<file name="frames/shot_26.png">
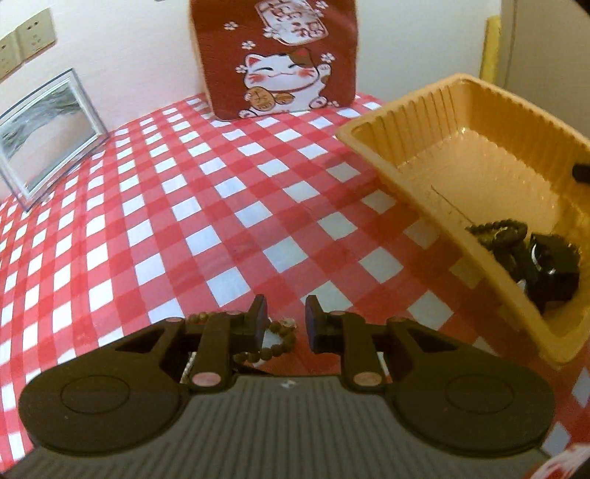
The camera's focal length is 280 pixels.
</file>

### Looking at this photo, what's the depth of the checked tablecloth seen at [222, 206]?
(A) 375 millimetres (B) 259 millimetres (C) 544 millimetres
(B)

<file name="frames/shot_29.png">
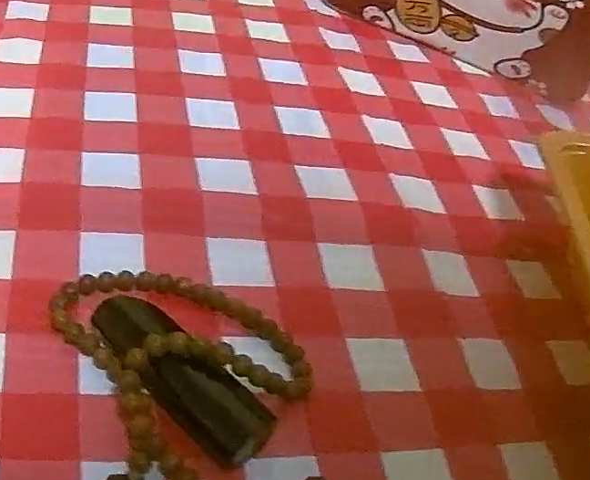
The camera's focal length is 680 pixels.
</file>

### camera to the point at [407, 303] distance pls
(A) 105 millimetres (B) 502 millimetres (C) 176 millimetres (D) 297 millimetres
(D)

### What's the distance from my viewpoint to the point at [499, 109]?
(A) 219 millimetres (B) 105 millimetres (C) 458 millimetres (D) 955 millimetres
(C)

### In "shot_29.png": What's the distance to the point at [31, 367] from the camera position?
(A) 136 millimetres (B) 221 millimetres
(B)

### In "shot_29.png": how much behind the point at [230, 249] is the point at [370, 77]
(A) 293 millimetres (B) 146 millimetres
(B)

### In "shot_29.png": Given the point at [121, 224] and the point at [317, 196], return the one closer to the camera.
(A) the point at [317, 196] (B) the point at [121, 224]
(B)

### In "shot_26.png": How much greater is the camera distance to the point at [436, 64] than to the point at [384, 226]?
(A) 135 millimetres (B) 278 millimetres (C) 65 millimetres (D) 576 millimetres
(D)

